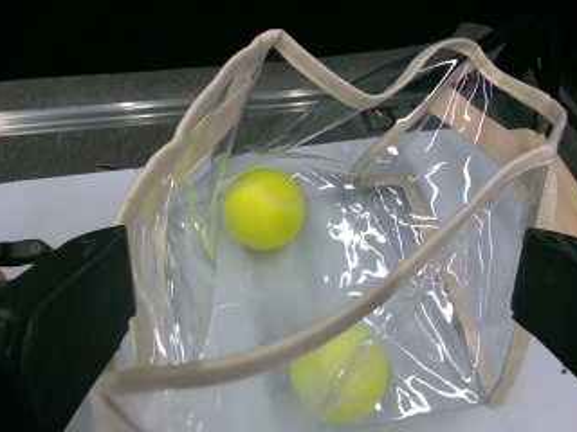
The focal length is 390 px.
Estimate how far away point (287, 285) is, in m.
0.334
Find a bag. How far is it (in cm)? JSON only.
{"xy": [325, 215], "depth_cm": 36.9}
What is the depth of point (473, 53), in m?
0.312
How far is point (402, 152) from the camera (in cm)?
35.6
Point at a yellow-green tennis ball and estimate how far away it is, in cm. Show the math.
Location: (262, 195)
Edges: (224, 209), (303, 209)
Apparent span = 303 - 224 = 79 px
True span ≈ 6.5 cm
Depth = focal length · true span / apparent span = 390 · 6.5 / 79 = 32.1 cm
